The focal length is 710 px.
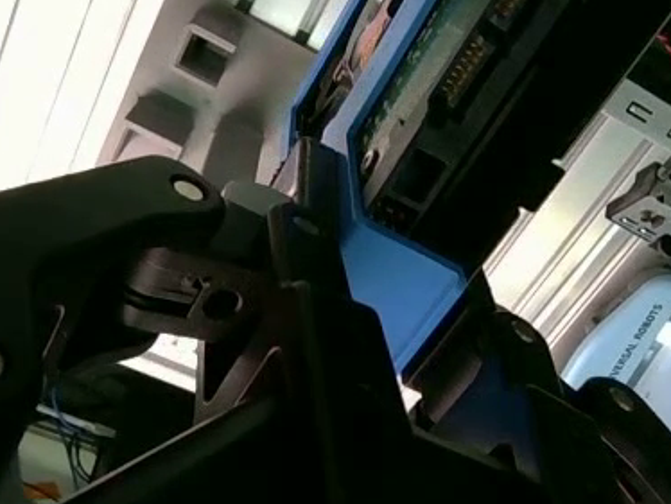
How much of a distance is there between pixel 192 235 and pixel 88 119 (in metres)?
0.390

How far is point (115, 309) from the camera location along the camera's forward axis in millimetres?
102

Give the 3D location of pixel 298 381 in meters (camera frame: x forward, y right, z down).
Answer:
(0.084, -0.004, 0.015)

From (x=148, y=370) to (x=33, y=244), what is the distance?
1.630 ft

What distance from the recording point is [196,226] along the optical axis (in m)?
0.106

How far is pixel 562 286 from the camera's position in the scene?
532 millimetres

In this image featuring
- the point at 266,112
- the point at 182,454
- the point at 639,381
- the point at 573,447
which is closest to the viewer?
the point at 182,454

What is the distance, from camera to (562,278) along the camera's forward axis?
52.8 centimetres

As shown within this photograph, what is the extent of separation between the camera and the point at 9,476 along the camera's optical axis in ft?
0.227

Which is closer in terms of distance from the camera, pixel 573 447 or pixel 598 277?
pixel 573 447

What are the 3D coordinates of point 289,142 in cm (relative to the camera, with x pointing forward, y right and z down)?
(21.1, -1.4, -3.2)

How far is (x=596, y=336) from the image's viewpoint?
20.19 inches

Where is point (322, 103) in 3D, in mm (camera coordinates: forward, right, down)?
(216, -4, -45)

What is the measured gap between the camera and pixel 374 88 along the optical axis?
15.8 cm

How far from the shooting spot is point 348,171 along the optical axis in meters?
0.147

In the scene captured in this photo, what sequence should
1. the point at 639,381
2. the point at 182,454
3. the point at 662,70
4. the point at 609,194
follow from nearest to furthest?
the point at 182,454
the point at 662,70
the point at 609,194
the point at 639,381

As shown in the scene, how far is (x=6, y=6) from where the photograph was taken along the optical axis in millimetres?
423

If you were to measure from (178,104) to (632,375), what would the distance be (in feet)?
1.246

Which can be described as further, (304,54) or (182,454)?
(304,54)

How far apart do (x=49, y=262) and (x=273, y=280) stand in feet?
0.106

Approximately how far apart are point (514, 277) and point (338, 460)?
0.473 meters

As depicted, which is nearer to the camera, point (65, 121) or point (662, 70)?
point (662, 70)

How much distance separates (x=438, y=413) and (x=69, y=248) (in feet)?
0.238
